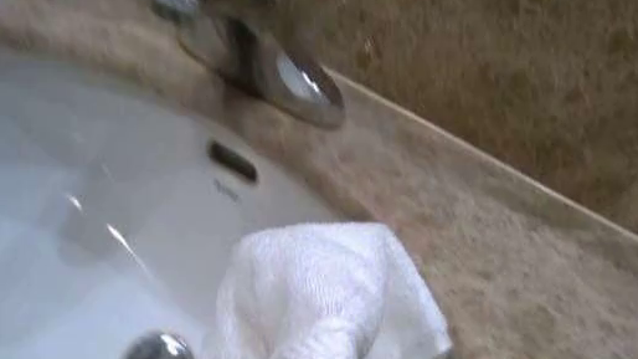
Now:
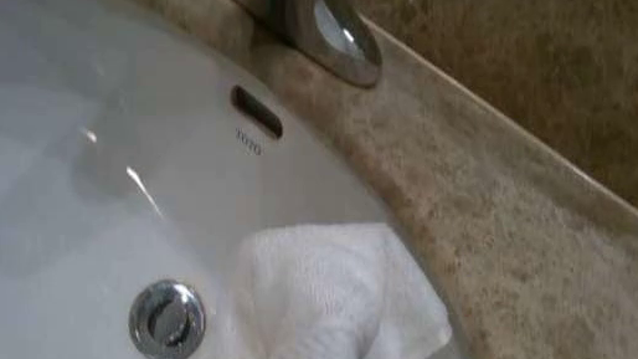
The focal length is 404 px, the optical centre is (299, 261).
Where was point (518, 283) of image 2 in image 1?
[483, 282]
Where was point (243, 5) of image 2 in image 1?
[214, 67]
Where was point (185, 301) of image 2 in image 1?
[174, 351]
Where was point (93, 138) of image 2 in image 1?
[77, 204]
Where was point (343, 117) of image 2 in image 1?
[312, 155]
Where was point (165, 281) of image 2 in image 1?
[153, 333]
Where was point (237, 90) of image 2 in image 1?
[212, 143]
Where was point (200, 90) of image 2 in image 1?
[178, 148]
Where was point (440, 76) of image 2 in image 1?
[397, 111]
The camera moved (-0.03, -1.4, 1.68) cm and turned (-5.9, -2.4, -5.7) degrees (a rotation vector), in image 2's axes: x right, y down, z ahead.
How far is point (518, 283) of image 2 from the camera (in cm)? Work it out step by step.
Same point in image 1: (483, 282)
Lens distortion: small
Corrected for the turn = (483, 282) rotated by (5.9, 2.4, 5.7) degrees = (502, 260)
Parallax in y = 260 - 283 = -23 px
Pixels from centre = 260 - 261 = -1 px
Depth = (focal length * move down - pixels from centre * move ahead) / parallax = (404 * (-1.4) - (-1) * 1.68) / (-23) = (-565.6 - (-1.68)) / (-23) = -563.92 / (-23) = 24.5 cm
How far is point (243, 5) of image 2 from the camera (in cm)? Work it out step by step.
Same point in image 1: (214, 67)
Lens distortion: small, but non-square pixels can throw off triangulation
Estimated depth ≈ 29.3 cm
